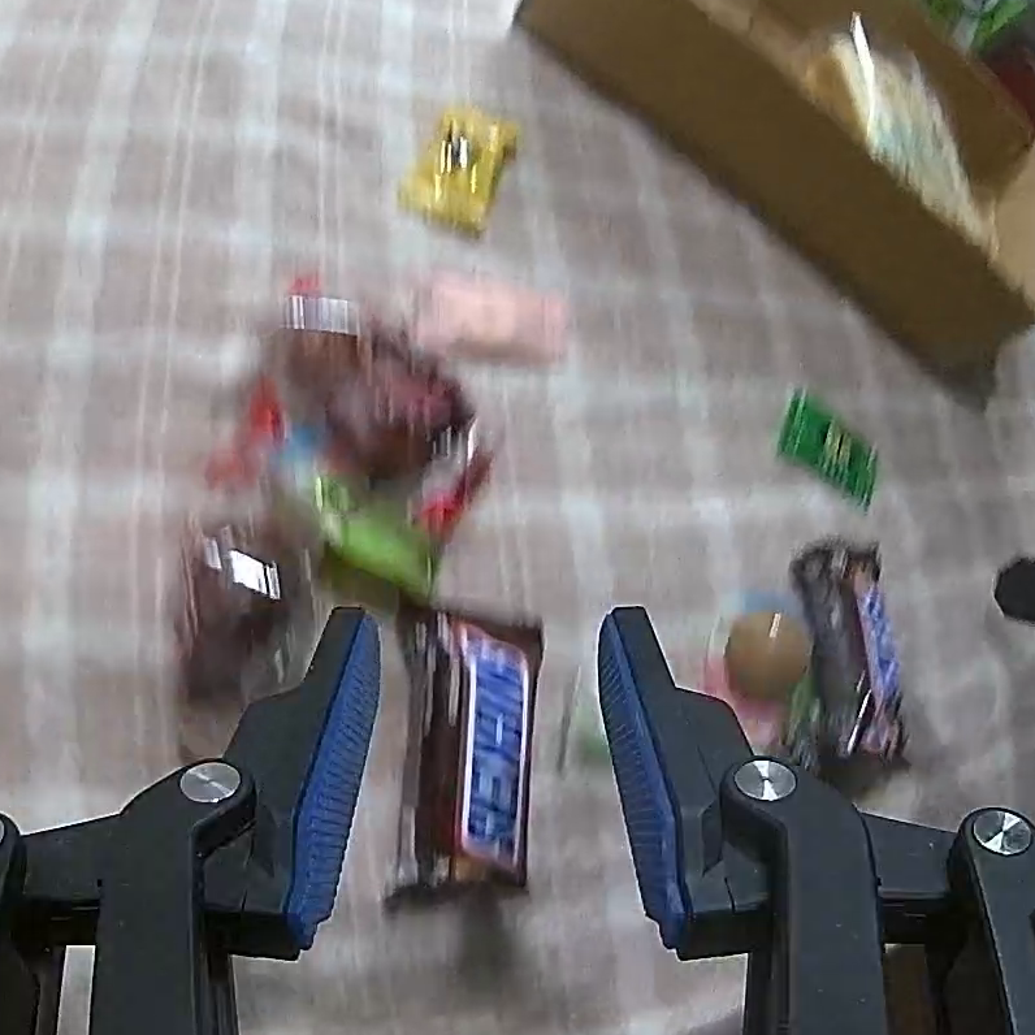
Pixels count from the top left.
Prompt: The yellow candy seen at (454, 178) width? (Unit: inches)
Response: approximately 1.0 inches

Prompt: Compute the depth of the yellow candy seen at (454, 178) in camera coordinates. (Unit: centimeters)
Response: approximately 25.0 centimeters

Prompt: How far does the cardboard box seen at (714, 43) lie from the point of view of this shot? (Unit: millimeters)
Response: approximately 256 millimeters

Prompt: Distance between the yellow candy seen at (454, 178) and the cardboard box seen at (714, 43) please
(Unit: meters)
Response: approximately 0.108 meters

